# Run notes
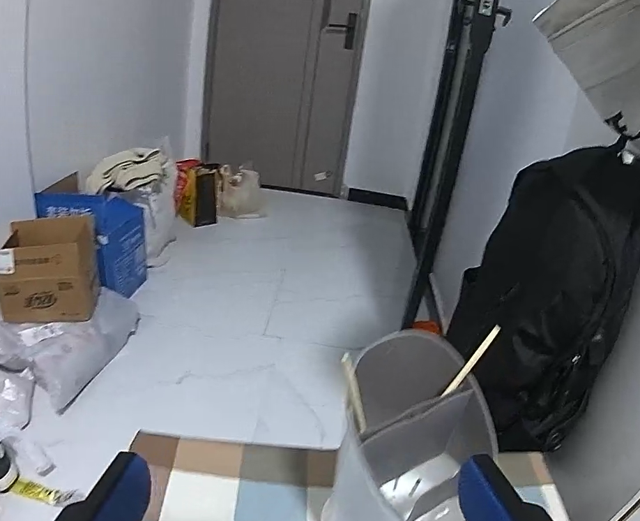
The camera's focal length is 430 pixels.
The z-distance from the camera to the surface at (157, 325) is 119.9 cm.
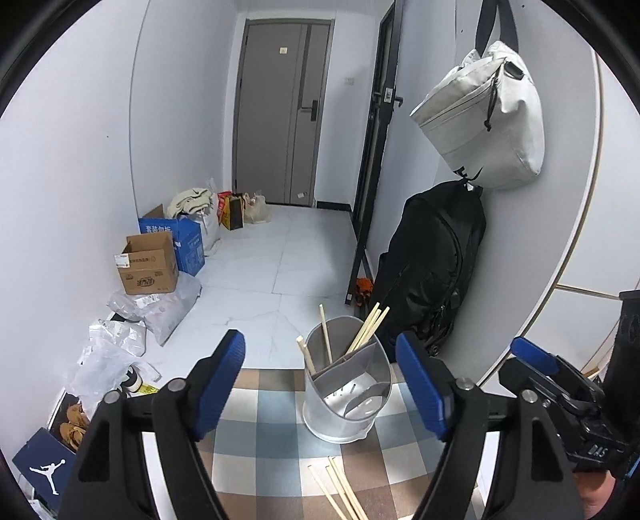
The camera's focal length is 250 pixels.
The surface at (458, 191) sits 44.2 cm from the camera.
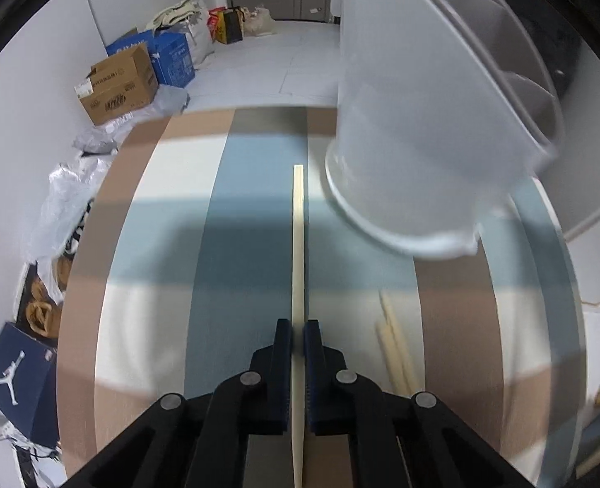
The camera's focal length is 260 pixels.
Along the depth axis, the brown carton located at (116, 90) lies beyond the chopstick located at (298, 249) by 43.9 cm.
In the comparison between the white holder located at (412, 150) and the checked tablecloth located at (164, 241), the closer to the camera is the white holder.
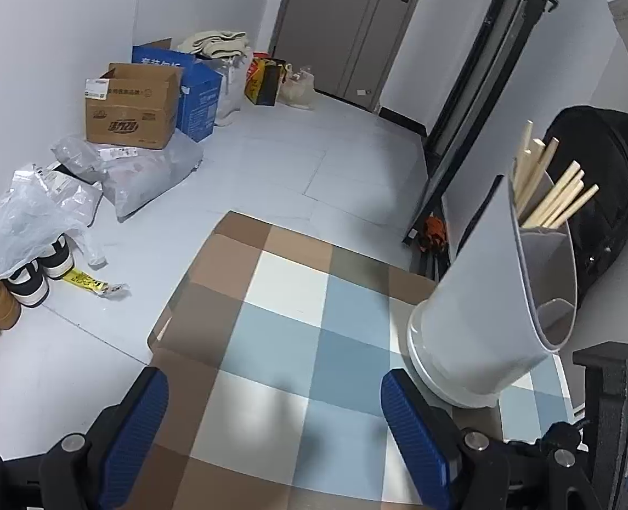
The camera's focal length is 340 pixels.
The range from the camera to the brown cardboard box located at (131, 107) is 78.0 cm.
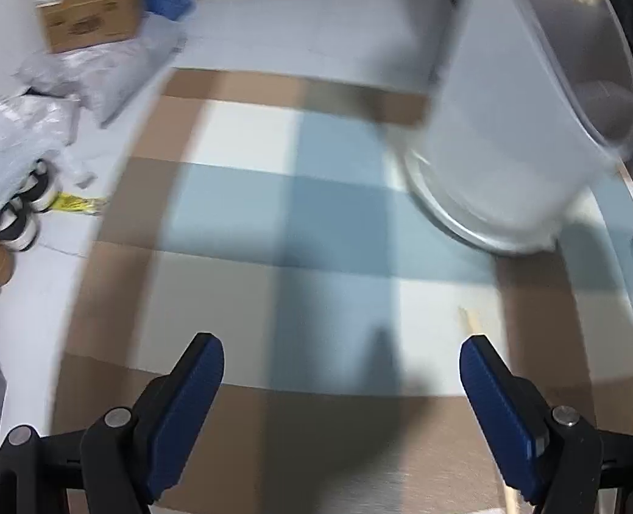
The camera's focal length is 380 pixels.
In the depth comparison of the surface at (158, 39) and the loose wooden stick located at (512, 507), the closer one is the loose wooden stick located at (512, 507).
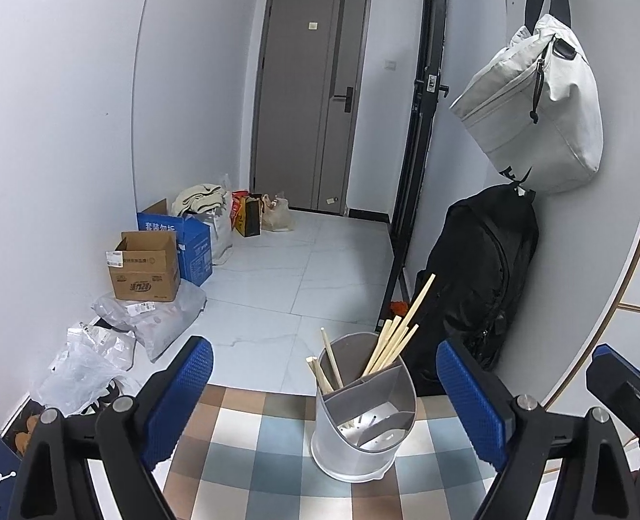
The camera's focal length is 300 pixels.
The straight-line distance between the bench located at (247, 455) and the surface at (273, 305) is 100.7 cm.
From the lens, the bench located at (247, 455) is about 32.3 cm away.
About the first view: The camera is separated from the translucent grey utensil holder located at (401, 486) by 29.2 cm.
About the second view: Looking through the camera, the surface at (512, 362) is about 10.4 cm away.
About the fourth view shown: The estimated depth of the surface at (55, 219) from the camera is 57.0 cm.
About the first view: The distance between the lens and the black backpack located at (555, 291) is 42.0 cm.
